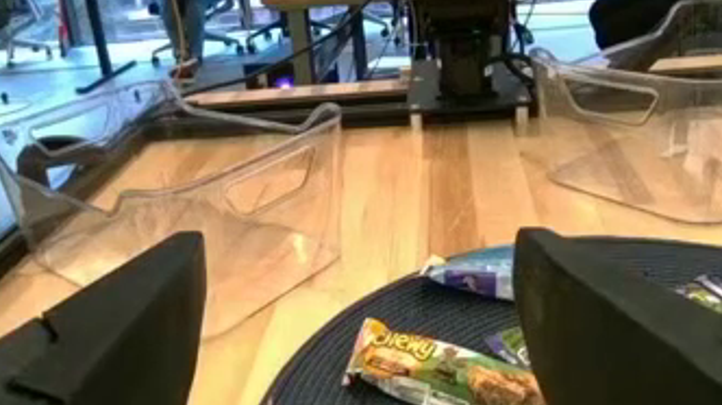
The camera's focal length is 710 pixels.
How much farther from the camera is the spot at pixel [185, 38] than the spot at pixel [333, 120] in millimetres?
3805 mm
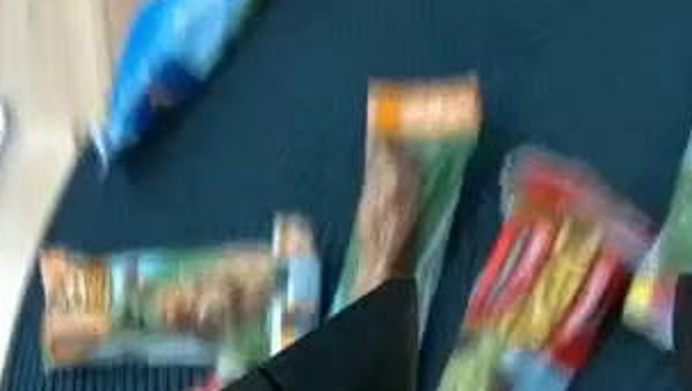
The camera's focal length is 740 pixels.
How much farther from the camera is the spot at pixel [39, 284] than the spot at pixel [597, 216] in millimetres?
151 mm
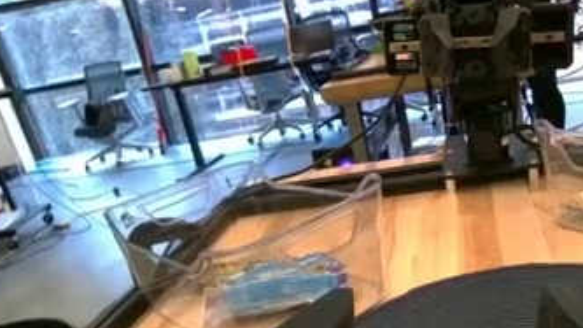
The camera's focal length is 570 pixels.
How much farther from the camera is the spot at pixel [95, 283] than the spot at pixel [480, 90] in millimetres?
2302 mm
